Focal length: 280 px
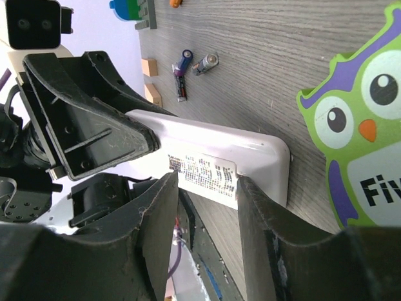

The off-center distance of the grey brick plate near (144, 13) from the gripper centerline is 9.7 centimeters left.
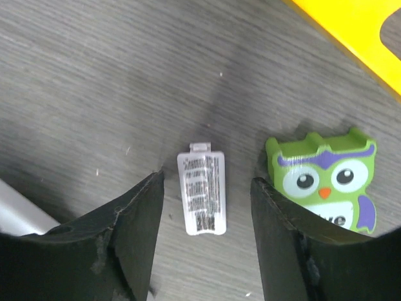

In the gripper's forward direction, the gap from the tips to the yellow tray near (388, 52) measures 2.0 centimeters.
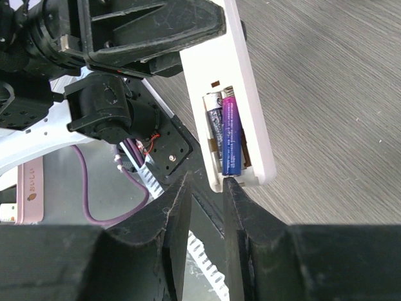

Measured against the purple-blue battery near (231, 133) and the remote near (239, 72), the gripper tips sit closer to the purple-blue battery.
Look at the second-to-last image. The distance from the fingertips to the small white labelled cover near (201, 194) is 0.9 centimeters.
